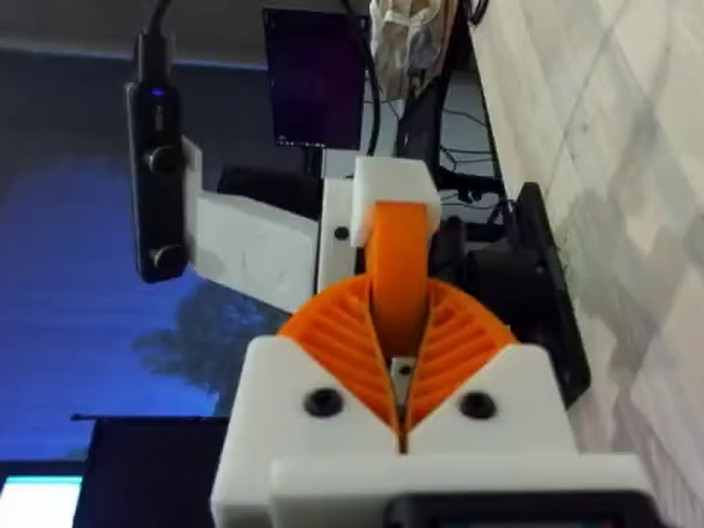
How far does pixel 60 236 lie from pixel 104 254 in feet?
0.787

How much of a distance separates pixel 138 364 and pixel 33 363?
42.0cm

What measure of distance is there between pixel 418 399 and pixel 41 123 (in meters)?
3.477

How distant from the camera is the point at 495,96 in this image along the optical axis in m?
0.621

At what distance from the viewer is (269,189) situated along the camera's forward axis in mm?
356

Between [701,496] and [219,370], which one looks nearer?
[701,496]

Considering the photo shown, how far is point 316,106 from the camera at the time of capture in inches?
79.49

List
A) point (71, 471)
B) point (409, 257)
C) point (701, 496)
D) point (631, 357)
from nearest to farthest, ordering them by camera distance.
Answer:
point (409, 257), point (701, 496), point (631, 357), point (71, 471)

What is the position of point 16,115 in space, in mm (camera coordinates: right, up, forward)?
(-1849, 827, 3085)

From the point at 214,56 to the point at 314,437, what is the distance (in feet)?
13.217

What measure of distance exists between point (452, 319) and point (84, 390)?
246.2cm

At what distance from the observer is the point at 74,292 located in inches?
99.29

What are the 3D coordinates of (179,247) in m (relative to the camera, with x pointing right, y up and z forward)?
(-0.106, 0.011, 0.339)

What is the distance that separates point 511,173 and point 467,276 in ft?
0.604

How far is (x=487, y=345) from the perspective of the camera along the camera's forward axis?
6.38 inches

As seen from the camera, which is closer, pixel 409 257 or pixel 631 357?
pixel 409 257

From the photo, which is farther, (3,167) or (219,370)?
(3,167)

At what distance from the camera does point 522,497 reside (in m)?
0.100

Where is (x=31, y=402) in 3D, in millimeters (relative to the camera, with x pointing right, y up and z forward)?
(-1286, -558, 2259)

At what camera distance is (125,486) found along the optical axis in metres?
1.749

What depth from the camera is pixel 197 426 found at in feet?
6.142

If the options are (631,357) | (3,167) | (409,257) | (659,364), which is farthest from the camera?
(3,167)

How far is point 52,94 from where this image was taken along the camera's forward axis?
126.10 inches
